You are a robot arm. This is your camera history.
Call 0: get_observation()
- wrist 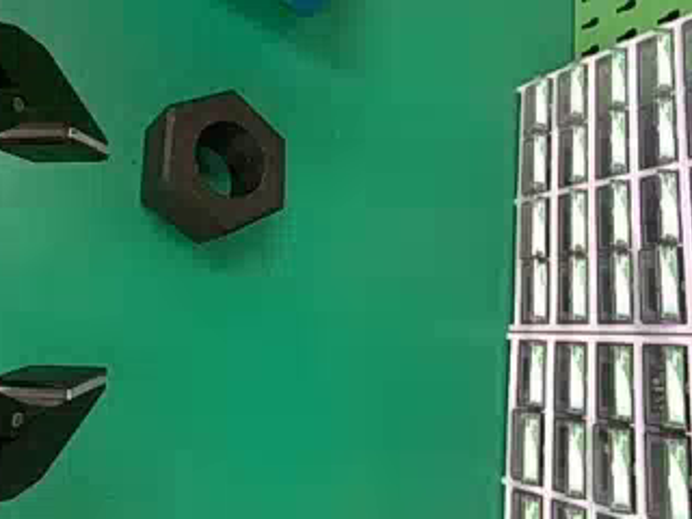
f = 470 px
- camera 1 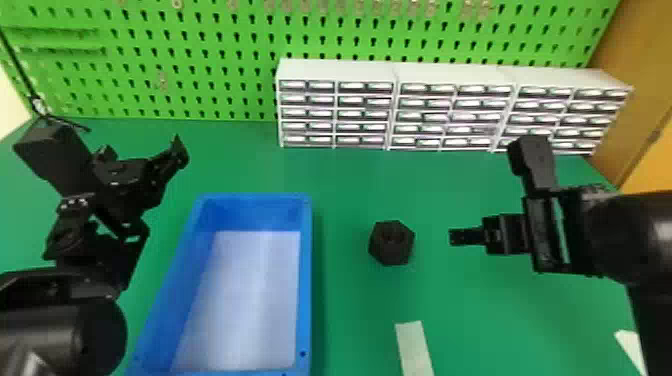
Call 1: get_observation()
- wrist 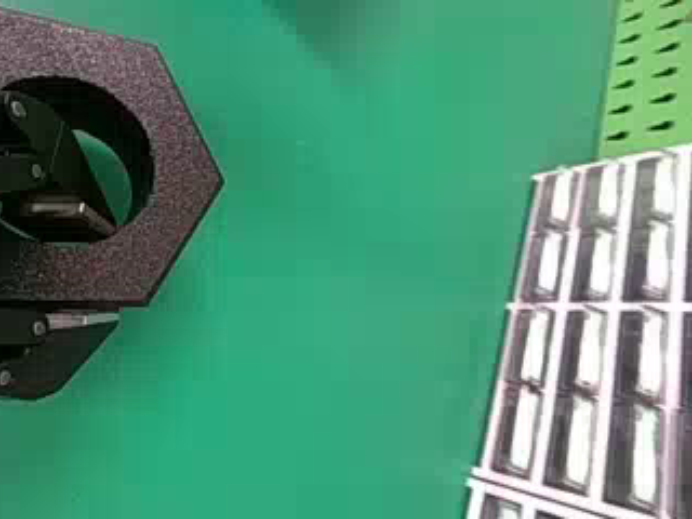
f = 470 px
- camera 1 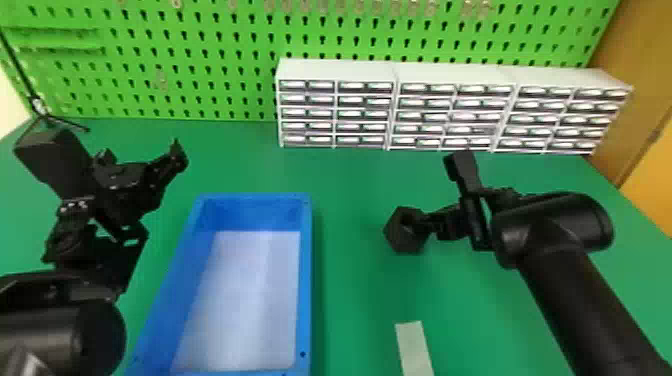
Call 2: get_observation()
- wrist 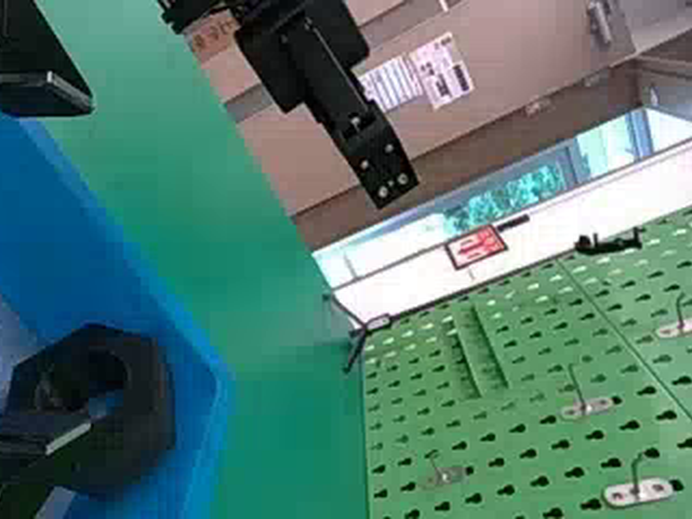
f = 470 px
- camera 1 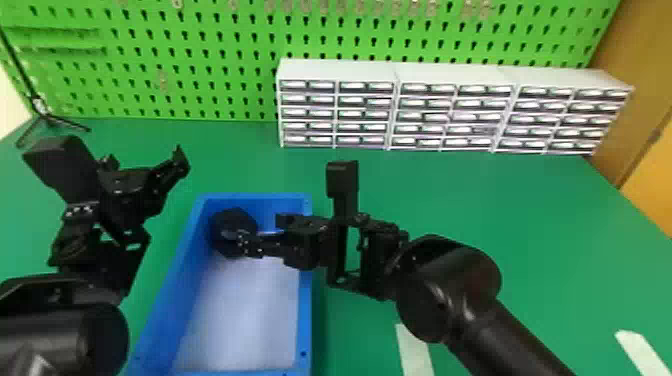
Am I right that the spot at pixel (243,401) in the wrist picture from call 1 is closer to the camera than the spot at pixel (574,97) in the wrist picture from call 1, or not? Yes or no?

Yes.

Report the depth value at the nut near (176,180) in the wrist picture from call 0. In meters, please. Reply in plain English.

The nut near (176,180) in the wrist picture from call 0 sits about 0.272 meters away.

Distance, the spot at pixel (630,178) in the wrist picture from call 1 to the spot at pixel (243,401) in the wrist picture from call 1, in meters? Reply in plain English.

About 0.419 meters.

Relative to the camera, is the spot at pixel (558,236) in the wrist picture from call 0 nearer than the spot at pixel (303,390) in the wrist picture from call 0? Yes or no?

No.

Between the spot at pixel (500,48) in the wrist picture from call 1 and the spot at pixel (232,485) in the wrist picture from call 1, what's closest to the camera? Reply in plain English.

The spot at pixel (232,485) in the wrist picture from call 1 is closer.

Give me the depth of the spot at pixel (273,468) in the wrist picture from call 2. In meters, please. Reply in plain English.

Somewhere near 0.567 meters.

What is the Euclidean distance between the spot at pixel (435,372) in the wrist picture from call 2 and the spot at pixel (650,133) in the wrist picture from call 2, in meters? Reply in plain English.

Around 2.487 meters, point to point.

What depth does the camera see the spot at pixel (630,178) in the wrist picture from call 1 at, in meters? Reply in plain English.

0.465 meters.

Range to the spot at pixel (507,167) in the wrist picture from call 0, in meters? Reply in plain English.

Roughly 0.612 meters from the viewpoint.

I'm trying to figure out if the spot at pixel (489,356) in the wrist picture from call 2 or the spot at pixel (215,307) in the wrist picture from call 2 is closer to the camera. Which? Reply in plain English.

The spot at pixel (215,307) in the wrist picture from call 2 is closest.

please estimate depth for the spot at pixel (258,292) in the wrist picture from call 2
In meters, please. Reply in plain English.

It's about 0.782 meters away.

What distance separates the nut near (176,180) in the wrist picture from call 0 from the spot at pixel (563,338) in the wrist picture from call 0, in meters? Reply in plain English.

Roughly 0.441 meters in a straight line.

